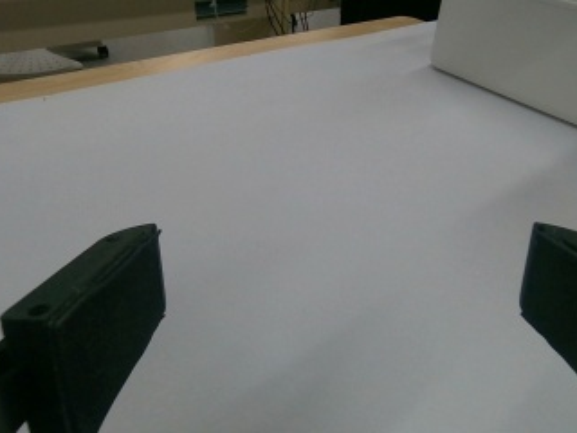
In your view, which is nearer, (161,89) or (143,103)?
(143,103)

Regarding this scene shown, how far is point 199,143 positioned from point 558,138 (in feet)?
1.013

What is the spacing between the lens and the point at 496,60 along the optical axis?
379 mm

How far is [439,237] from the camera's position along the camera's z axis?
0.234 meters

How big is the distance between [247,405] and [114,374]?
0.097 m

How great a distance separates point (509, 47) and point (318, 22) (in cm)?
164.7

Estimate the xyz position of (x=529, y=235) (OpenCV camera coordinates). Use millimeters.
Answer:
(151, 12, 240)

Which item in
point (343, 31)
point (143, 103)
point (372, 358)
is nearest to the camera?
point (372, 358)

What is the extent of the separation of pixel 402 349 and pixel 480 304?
5.4cm

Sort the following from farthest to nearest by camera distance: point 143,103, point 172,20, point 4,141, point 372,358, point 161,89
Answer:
point 172,20 → point 161,89 → point 143,103 → point 4,141 → point 372,358

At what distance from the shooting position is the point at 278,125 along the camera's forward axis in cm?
32.8

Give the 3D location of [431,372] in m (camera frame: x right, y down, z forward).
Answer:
(0.063, 0.068, 0.169)

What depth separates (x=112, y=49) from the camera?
81.98 inches

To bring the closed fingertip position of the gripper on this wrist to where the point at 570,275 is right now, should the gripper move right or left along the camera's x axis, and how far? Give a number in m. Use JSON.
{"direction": "right", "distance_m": 0.043}

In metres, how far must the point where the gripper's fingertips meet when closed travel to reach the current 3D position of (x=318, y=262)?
0.104

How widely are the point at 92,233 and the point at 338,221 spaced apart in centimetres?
14.2

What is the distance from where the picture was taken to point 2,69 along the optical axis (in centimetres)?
159.9

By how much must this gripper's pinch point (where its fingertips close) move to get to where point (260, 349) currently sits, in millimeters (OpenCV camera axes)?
(-26, 52, 62)

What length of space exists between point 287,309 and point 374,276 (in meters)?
0.051

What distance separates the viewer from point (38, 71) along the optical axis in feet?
5.241

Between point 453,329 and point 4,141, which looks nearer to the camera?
point 453,329

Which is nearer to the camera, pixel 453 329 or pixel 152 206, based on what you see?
pixel 453 329

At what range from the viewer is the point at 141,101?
0.346 meters

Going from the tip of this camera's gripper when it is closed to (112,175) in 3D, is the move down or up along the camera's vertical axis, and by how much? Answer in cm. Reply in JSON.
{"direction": "up", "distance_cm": 3.5}

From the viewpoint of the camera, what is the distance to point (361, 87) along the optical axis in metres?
0.396

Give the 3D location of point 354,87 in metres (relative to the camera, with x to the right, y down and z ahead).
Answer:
(0.067, -0.131, 0.396)

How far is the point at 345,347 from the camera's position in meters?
0.177
